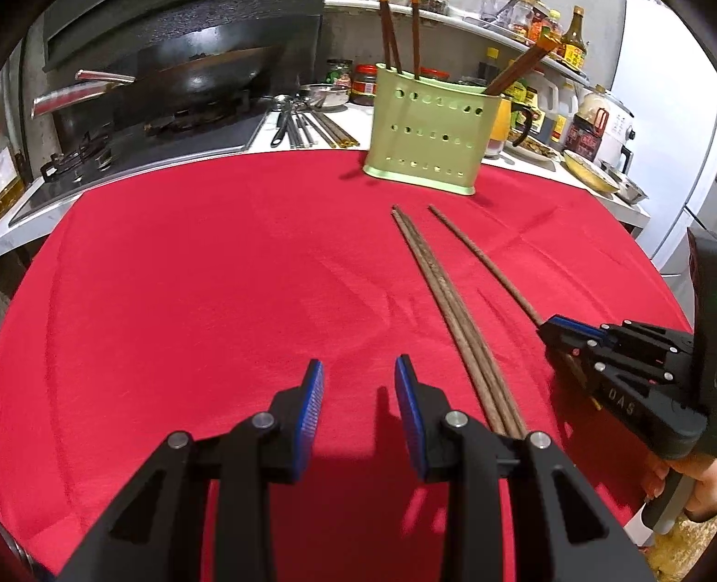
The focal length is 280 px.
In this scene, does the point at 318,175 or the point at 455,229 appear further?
the point at 318,175

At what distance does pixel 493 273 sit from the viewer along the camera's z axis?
0.228 meters

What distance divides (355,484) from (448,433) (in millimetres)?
77

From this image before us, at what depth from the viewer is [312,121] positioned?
1.577ft

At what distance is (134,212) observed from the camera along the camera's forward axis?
0.809 feet

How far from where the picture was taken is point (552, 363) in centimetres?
17.1

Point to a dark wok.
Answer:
(197, 76)

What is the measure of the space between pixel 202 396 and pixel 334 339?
0.088 m

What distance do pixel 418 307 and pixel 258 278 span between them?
117 mm

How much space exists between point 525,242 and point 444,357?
0.187 meters

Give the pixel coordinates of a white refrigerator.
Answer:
(671, 126)

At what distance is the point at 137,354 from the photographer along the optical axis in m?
0.146

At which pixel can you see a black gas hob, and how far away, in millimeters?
(142,144), 393 millimeters

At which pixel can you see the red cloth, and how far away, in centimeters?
[197,274], 19.6 centimeters

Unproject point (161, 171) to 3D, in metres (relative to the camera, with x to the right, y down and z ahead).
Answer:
(-0.285, -0.176, 0.312)

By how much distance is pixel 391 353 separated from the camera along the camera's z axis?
0.170 m

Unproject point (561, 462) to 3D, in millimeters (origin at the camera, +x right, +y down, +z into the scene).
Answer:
(55, 46, 51)

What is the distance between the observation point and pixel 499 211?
0.997ft

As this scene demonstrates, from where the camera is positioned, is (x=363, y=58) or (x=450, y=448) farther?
(x=363, y=58)

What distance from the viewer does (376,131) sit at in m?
0.280

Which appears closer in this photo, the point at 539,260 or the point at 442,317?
the point at 442,317
